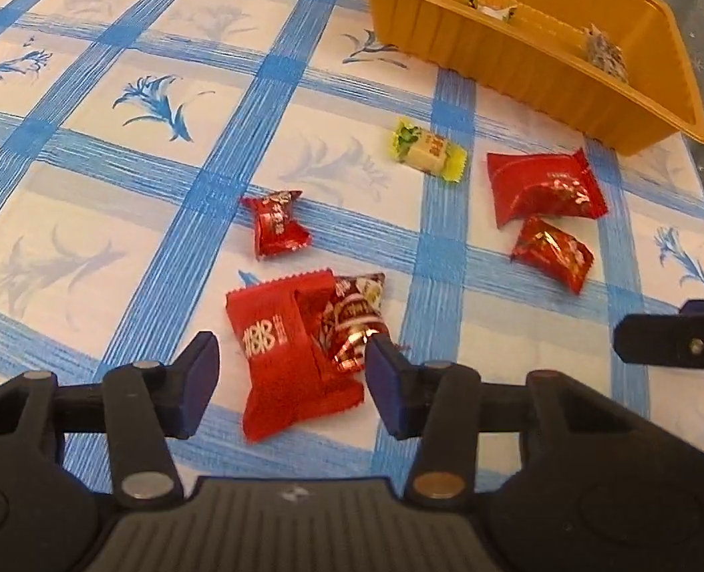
Give me the range from the camera to the red twisted candy at pixel (552, 253). Answer in a sentence. If it isn't there, say 'none'.
It's 24.4 cm away.
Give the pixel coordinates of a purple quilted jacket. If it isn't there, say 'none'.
none
Compute the depth of the small red candy at pixel (276, 223) in camera coordinates. Tell me briefly. If it isn't there, say 'none'.
22.0 cm, roughly.
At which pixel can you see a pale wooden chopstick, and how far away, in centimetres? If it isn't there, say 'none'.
none
I'd like the distance from the camera to the shiny red candy at pixel (353, 327). Tell me briefly. If it isn't there, say 'none'.
Approximately 20.5 cm.
Next: the spot at pixel (300, 417) or the big red packet at pixel (542, 193), which is closer to the camera? Answer in a sentence. If it isn't there, say 'none'.
I'd say the spot at pixel (300, 417).
Depth reading at the spot at pixel (174, 22)? Tell me briefly.
Around 30.7 cm.
